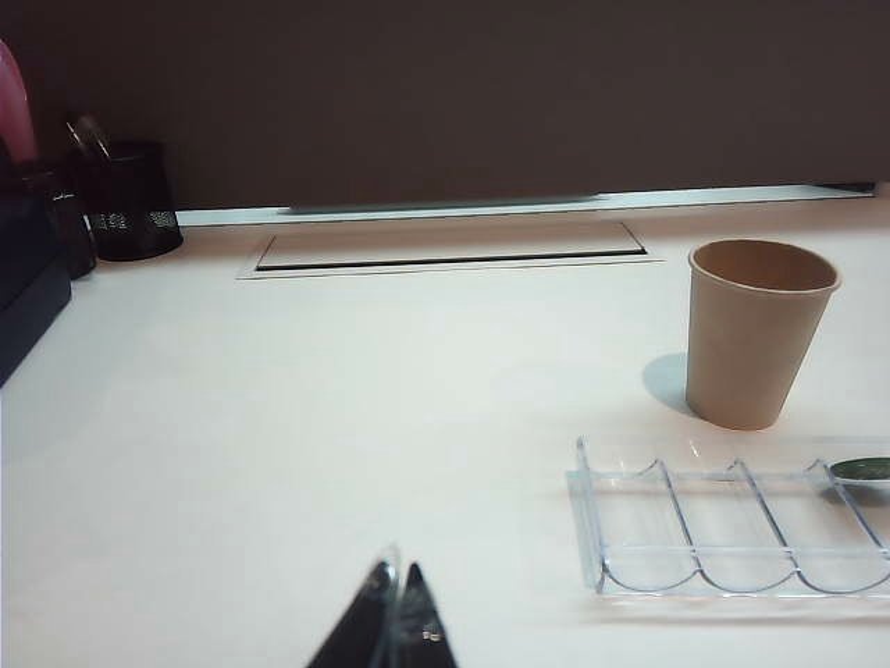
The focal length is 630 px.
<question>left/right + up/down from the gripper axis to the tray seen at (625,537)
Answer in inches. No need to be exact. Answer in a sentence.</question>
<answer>Aligning the claw with the tray seen at (625,537) in gripper coordinates takes 3 inches to the right and 6 inches down.</answer>
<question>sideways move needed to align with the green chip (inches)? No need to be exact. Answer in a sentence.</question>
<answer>The left/right displacement of the green chip relative to the tool tip is 8 inches to the right.</answer>
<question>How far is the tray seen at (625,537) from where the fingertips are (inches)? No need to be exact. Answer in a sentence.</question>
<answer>Right now, the tray is 9 inches from the gripper tips.</answer>
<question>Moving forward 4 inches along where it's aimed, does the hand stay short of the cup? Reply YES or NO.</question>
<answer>YES.</answer>
